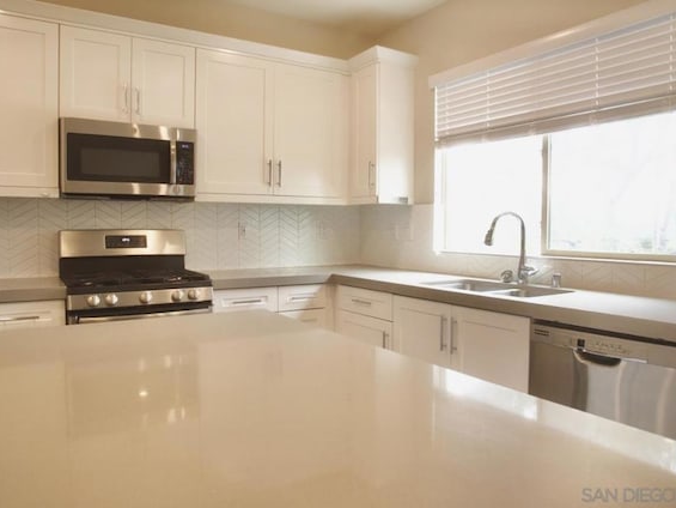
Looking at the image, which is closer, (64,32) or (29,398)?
(29,398)

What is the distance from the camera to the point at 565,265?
2.82 metres

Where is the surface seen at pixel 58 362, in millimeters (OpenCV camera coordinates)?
(-587, 227, 1148)

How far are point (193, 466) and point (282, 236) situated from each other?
3403mm

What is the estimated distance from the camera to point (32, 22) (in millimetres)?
2864

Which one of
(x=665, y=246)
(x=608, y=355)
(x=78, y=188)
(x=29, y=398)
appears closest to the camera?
(x=29, y=398)

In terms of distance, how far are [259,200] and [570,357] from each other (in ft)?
7.12

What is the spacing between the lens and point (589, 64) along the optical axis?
269 centimetres

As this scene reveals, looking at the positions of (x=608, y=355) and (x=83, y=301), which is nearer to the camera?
(x=608, y=355)

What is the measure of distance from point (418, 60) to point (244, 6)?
126 centimetres

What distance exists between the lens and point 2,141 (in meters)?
2.83

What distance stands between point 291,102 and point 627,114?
6.73 feet

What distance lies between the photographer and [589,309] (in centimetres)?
204

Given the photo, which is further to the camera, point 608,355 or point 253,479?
point 608,355

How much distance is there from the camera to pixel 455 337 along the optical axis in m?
2.63

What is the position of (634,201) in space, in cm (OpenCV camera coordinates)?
(144, -25, 263)

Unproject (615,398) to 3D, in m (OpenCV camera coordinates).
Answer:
(1.01, 0.52, 1.97)

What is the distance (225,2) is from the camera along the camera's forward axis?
12.2 ft

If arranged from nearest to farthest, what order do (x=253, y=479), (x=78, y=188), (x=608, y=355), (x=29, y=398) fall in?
(x=253, y=479), (x=29, y=398), (x=608, y=355), (x=78, y=188)

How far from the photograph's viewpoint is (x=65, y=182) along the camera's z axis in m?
2.91

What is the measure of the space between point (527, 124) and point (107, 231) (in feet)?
8.33

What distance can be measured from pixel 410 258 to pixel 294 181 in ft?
3.21

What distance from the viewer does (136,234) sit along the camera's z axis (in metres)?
3.41
